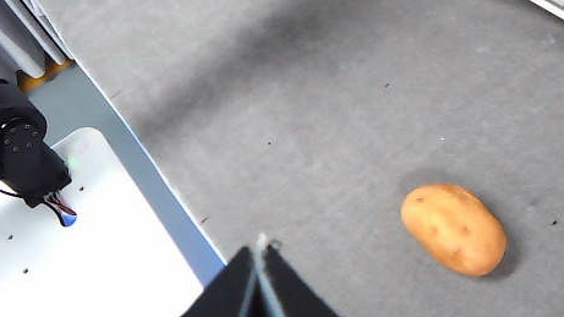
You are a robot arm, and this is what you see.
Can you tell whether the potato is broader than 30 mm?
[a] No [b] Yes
[b] Yes
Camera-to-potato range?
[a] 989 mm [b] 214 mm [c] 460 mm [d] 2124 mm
[c] 460 mm
